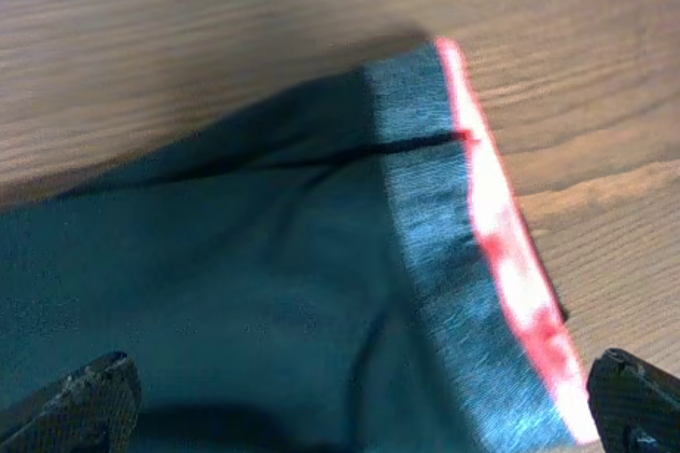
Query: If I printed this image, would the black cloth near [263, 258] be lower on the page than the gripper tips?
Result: No.
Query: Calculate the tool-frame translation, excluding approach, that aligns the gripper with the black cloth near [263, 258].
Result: Move the gripper 0.047 metres to the left and 0.044 metres down.
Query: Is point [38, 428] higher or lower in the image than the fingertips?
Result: In the image, point [38, 428] appears lower than the fingertips.
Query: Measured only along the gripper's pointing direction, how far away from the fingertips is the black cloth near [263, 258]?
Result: The black cloth near [263, 258]: 0.114 metres.
